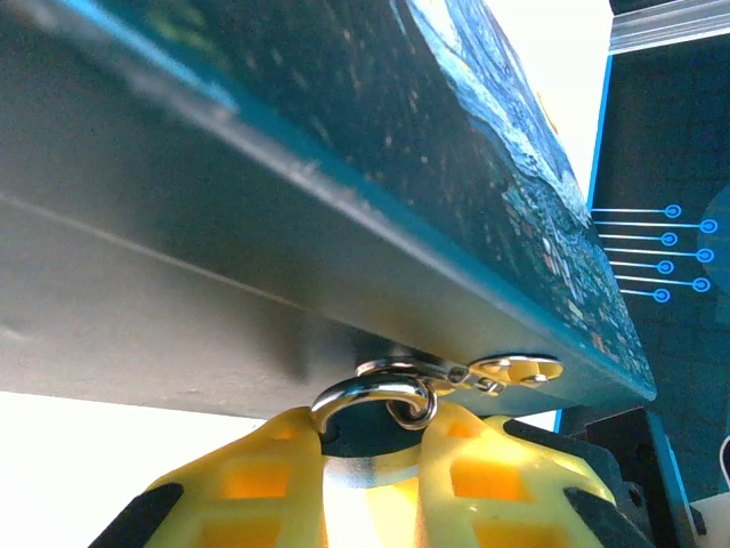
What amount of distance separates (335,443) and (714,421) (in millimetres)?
620

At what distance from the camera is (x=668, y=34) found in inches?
23.12

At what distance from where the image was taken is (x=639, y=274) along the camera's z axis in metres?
0.58

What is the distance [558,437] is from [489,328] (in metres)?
0.09

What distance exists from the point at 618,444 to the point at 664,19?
0.66 metres

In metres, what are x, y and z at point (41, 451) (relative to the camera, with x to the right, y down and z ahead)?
(-0.092, 0.050, 0.124)

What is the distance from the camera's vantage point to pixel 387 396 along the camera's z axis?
0.07m

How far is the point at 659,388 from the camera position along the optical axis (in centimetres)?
54.9

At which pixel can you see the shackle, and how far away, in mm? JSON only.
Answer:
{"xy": [376, 394], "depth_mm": 73}

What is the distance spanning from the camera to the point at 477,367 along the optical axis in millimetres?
79

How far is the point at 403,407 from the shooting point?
0.261 ft

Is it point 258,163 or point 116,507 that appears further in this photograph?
point 116,507

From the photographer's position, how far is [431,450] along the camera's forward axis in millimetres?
70

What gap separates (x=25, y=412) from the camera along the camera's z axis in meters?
0.12

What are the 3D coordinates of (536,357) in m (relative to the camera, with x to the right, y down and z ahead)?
(0.030, 0.015, 0.078)

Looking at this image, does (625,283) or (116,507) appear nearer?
(116,507)

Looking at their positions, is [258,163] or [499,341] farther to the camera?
[499,341]

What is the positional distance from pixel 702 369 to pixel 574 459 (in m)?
0.53
